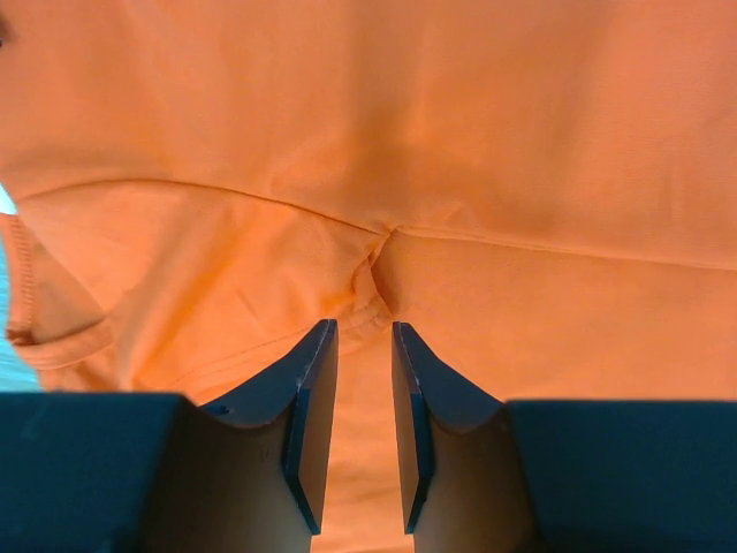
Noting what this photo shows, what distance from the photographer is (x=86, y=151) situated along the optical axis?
20.9 centimetres

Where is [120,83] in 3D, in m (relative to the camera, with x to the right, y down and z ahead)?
(-0.110, -0.085, 0.197)

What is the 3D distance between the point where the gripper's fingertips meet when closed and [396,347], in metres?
0.027

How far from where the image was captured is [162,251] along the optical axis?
0.222 metres

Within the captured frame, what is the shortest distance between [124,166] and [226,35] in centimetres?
7.7

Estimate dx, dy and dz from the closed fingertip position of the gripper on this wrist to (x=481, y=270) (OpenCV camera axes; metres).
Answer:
(0.051, -0.020, 0.047)

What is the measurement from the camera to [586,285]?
0.190m

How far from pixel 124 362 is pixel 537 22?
258 millimetres

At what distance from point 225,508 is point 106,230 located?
215 millimetres

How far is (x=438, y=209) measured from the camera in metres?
0.188

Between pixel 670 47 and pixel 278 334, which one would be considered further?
pixel 278 334

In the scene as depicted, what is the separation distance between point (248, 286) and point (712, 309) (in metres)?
0.204

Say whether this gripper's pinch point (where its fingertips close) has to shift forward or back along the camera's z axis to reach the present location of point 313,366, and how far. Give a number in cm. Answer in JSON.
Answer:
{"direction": "back", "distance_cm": 4.9}

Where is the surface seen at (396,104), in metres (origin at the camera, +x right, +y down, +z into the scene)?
(0.010, -0.067, 0.176)

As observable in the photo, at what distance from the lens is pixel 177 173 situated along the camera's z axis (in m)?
0.204

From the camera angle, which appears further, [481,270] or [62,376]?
[62,376]

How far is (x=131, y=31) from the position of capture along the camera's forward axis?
0.616 ft

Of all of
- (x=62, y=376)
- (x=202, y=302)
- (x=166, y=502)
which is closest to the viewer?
(x=166, y=502)

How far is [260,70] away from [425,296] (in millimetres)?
119

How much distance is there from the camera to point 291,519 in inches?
3.00

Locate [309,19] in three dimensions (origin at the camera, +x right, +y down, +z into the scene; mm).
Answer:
(-24, -100, 174)

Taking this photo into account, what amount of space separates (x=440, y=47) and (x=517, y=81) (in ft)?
0.104

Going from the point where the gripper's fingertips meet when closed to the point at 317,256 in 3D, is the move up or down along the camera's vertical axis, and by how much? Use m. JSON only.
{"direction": "up", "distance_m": 0.027}

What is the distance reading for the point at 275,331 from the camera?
0.742 ft

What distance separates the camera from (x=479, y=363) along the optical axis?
8.35 inches

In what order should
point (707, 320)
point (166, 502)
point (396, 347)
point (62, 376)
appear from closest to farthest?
point (166, 502) → point (396, 347) → point (707, 320) → point (62, 376)

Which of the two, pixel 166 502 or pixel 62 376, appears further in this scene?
pixel 62 376
